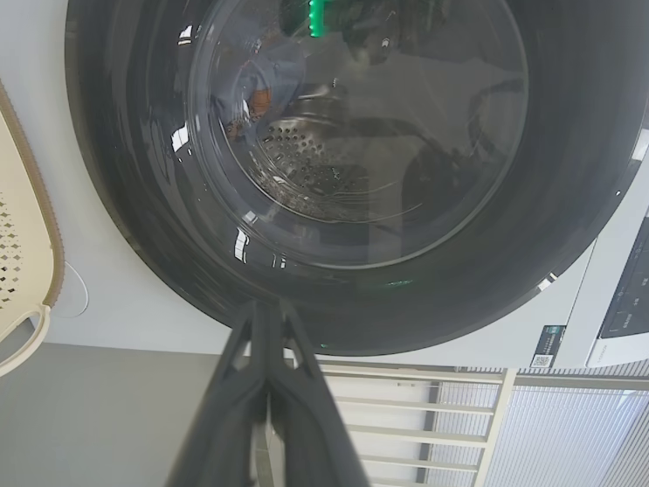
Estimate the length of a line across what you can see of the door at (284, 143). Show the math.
True span: about 44.1 cm
Edges: (79, 143), (633, 143)
Span in pixels = 633 - 79 = 554 px
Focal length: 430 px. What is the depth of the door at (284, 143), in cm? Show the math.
Distance from the camera = focal length * true span / span in pixels = 430 * 44.1 / 554 = 34.2 cm
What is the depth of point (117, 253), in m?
0.48
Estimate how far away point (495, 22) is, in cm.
31.7
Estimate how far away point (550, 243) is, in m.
0.35
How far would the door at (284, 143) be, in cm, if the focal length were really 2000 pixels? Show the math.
Distance from the camera = focal length * true span / span in pixels = 2000 * 44.1 / 554 = 159.2 cm
